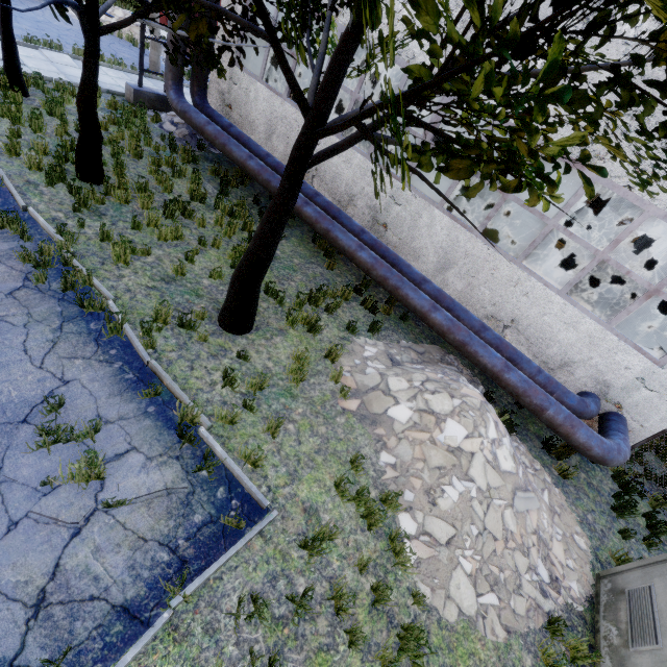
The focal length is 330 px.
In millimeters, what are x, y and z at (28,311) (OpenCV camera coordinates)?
(-4820, -354, 5273)

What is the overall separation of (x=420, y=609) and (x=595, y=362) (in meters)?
7.36

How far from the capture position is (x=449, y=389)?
22.6 feet

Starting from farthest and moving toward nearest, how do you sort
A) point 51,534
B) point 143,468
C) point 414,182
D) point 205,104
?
1. point 205,104
2. point 414,182
3. point 143,468
4. point 51,534

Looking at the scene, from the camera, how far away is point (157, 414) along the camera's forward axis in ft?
16.4

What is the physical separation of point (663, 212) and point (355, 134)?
6937mm

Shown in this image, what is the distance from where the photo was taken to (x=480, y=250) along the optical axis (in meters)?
9.23

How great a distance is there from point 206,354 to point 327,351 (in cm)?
241

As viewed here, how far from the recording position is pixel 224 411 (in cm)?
516

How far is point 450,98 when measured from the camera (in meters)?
8.53

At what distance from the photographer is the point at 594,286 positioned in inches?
713

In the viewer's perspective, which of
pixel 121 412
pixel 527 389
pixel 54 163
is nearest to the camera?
pixel 121 412

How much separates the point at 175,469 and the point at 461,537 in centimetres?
452

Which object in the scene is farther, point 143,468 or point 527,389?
point 527,389

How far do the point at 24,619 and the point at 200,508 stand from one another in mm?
1744

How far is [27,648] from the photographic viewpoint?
3.04 meters

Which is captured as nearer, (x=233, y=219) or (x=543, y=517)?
(x=543, y=517)

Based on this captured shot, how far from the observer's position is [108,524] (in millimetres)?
3871

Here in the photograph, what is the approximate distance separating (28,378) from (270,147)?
431 inches

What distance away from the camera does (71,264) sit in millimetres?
6168

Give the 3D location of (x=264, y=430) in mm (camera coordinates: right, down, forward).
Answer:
(-1145, 1610, 5512)

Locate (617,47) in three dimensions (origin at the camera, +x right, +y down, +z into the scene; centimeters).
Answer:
(561, -565, 659)
